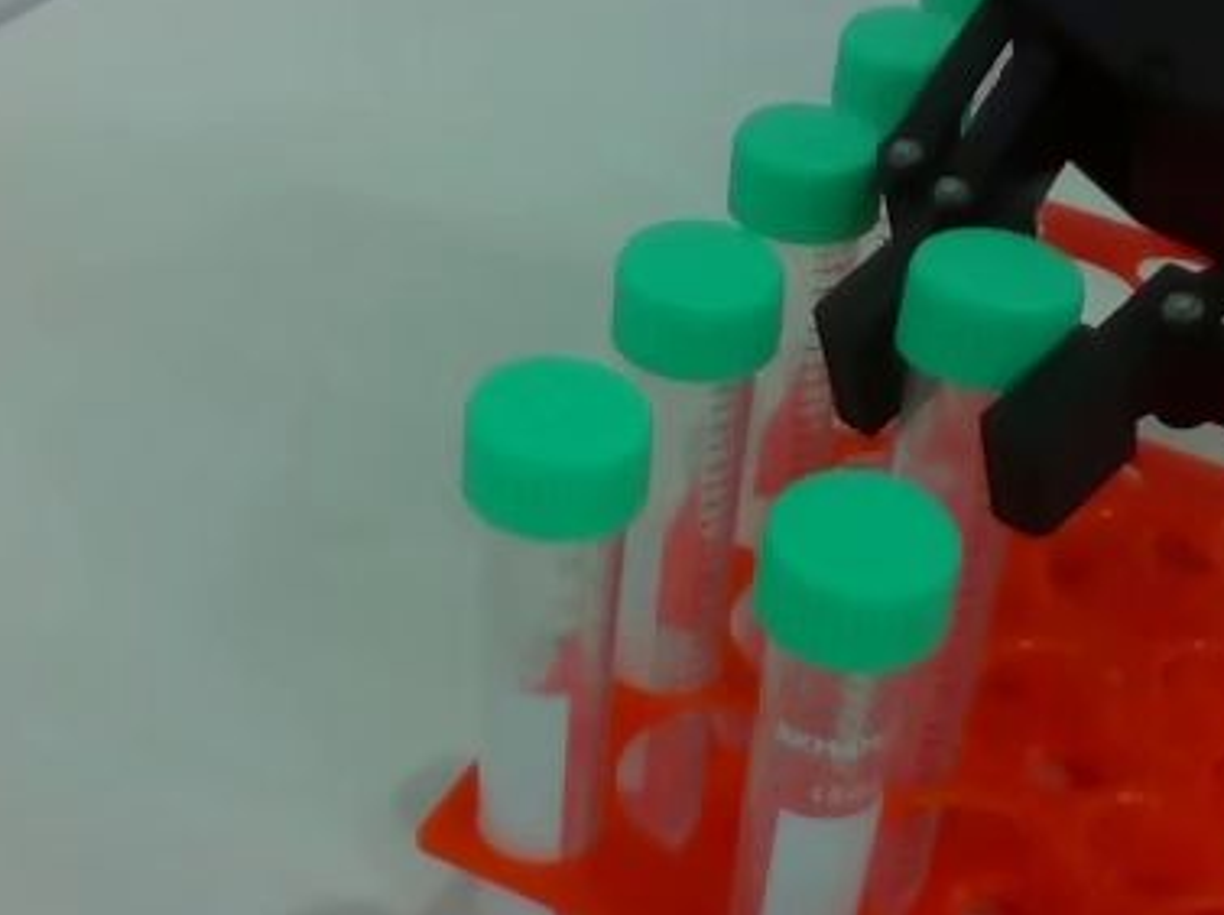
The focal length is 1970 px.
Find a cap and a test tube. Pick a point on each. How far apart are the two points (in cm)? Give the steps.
Cap: at (865, 549), depth ≈ 19.8 cm
Test tube: at (553, 433), depth ≈ 20.9 cm
Gap in the image plane ≈ 3.5 cm
Depth gap = 20.9 − 19.8 = 1.1 cm
Straight-line distance = √(gap in the image plane² + depth gap²) = √(3.5² + 1.1²) = 3.7 cm
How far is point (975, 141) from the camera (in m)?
0.249
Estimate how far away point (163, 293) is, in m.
0.421
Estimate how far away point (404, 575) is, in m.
0.363
